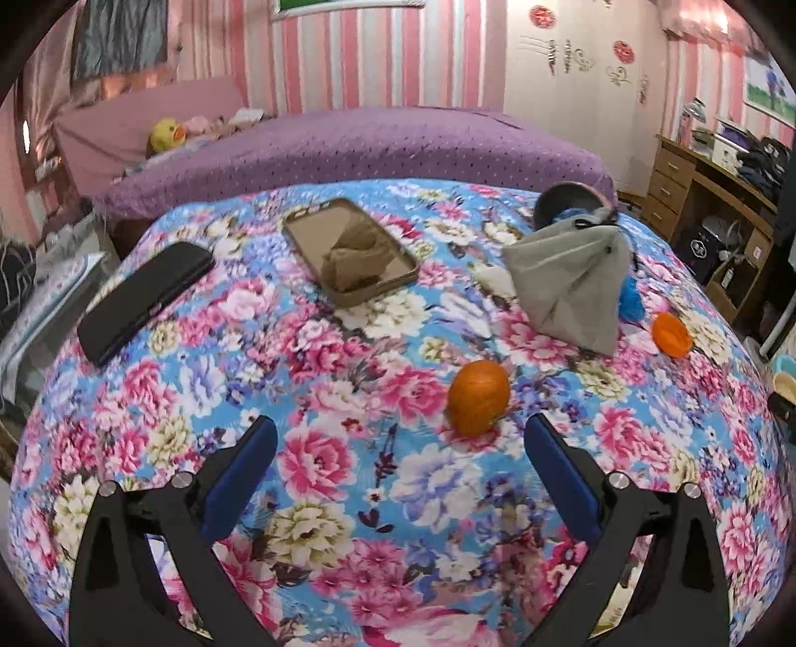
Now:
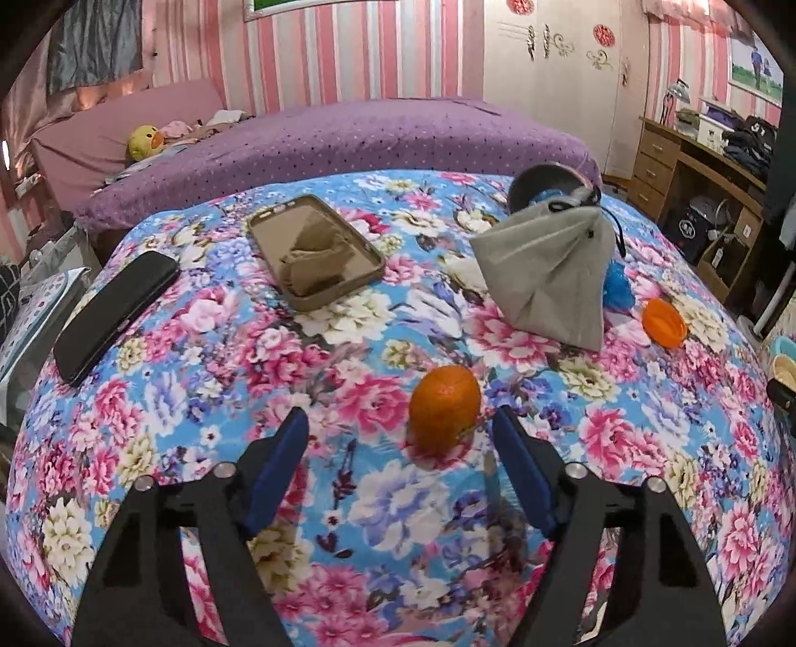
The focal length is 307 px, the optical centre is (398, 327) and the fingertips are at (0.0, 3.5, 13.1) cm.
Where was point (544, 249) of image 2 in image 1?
[567, 262]
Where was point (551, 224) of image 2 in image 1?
[575, 240]
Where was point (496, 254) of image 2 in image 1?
[523, 265]
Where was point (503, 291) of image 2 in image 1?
[529, 299]
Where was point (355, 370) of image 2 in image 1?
[395, 362]
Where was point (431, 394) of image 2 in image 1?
[467, 385]
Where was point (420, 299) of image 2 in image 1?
[453, 301]
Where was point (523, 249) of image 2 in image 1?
[548, 261]
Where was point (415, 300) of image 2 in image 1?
[448, 302]
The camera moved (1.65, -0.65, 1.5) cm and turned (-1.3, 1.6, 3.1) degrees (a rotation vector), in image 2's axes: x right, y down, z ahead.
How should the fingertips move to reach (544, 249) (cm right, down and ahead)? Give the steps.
Same point in image 1: (567, 262)
Lens distortion: too large to triangulate
Depth by eye ≈ 14.8 cm
Right of the camera ≈ 7.8 cm
Down from the camera ≈ -4.2 cm
Offset = (right, down, depth) - fingertips = (7.8, -4.2, 14.8) - (0.0, 3.5, 13.1) = (7.8, -7.7, 1.7) cm
Between the fingers? no
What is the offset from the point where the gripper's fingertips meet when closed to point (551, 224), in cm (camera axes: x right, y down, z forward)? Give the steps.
Same point in image 1: (575, 240)
Lens distortion: too large to triangulate
Depth by eye ≈ 14.3 cm
Right of the camera ≈ 8.2 cm
Down from the camera ≈ -5.5 cm
Offset = (right, down, depth) - fingertips = (8.2, -5.5, 14.3) - (0.0, 3.5, 13.1) = (8.2, -9.0, 1.2) cm
Between the fingers? no
